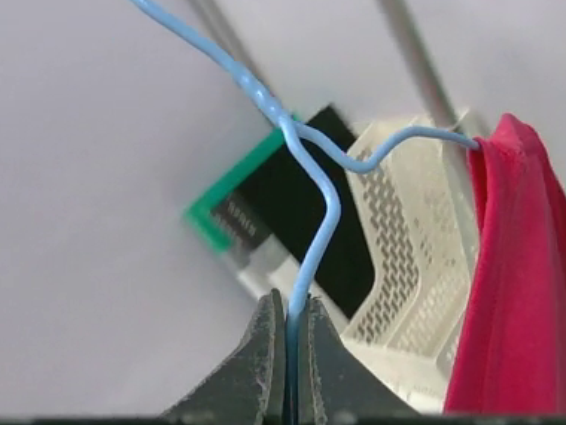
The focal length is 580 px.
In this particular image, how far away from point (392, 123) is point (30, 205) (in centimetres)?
50.3

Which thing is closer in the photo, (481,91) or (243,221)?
(481,91)

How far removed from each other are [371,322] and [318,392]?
792 mm

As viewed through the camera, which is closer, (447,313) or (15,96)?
(15,96)

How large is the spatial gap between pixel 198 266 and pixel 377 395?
33.25 inches

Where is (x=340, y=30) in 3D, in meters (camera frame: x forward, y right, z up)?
(0.774, 0.076, 0.240)

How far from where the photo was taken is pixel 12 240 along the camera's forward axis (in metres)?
0.752

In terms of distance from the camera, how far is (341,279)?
2.867ft

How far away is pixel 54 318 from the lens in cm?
78.4

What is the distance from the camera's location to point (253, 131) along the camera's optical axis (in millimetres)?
966

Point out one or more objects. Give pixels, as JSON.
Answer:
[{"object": "hanger", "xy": [283, 123]}, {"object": "t-shirt", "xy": [522, 290]}]

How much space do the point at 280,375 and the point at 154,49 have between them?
2.712 feet

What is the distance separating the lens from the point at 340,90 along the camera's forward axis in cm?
85.4

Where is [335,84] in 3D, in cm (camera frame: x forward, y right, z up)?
(85.1, 7.7, 18.6)

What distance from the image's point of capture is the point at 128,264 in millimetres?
845

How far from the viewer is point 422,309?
816mm

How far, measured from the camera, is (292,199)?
850 mm

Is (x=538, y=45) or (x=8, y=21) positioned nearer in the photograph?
(x=538, y=45)
